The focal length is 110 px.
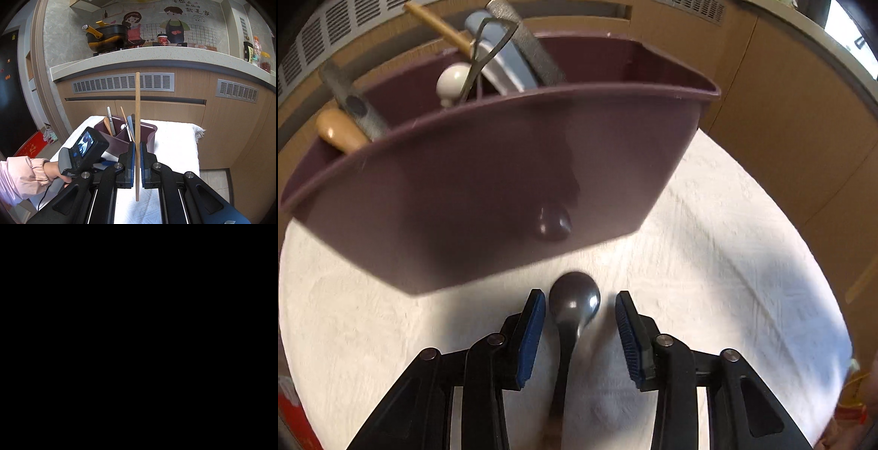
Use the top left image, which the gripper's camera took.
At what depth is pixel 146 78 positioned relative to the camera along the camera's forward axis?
1.395 feet

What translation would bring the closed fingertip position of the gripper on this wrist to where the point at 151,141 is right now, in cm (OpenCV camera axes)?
(3.7, 3.0, 15.3)

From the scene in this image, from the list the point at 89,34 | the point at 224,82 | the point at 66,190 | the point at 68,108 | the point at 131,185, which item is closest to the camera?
the point at 66,190

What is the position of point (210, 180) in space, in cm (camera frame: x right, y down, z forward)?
(59.4, 51.9, 58.9)

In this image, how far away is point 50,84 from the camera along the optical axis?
55.0 cm

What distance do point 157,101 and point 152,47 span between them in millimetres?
238

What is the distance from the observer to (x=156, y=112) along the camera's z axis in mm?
494

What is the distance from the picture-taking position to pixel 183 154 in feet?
1.050

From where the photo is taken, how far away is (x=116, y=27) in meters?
0.488

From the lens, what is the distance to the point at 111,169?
0.236ft

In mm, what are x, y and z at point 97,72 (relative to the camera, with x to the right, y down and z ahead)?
(-200, -221, 474)

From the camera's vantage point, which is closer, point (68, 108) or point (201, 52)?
point (201, 52)

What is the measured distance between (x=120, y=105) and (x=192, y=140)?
37.7cm

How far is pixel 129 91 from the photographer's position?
481 mm

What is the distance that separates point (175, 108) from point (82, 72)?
0.520 meters

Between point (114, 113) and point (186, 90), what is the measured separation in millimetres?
386

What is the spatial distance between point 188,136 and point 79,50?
3.556 feet

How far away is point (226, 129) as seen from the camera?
412 mm

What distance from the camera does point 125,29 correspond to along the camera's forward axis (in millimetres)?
555

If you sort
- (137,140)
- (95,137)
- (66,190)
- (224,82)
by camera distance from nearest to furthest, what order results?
(66,190), (137,140), (95,137), (224,82)

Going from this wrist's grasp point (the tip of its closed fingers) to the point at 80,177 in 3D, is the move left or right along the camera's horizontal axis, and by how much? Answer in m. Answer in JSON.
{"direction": "left", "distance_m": 0.042}

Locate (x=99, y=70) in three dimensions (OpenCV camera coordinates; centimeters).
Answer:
(-18.7, -22.9, 46.5)

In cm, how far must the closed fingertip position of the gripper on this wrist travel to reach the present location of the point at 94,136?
11.2

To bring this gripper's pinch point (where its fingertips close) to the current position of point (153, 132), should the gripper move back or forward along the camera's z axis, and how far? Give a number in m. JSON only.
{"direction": "forward", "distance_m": 0.152}

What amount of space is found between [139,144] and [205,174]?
0.894 meters

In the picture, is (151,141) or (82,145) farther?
(151,141)
